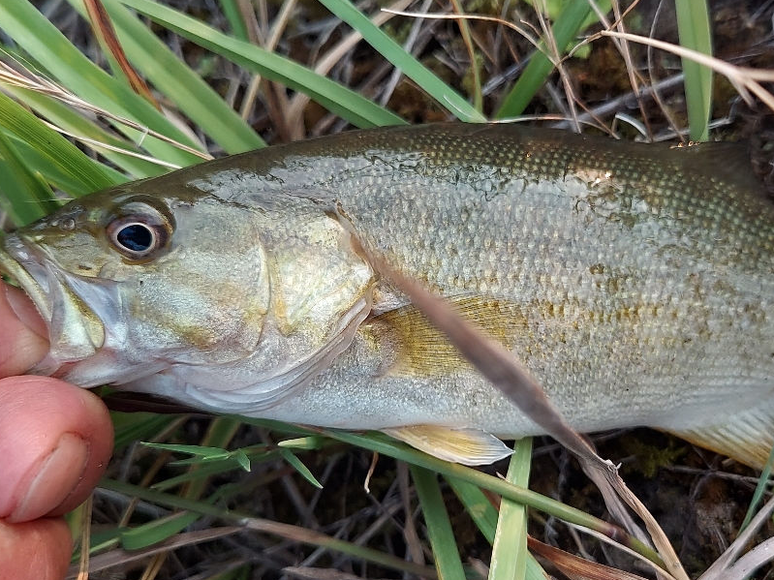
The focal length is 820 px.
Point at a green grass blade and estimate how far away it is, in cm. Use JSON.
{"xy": [481, 482], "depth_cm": 12.9}
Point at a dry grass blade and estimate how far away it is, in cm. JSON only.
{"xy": [525, 398], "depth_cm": 8.5}
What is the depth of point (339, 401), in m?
0.131
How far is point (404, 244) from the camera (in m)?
0.128
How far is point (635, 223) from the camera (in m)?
0.131
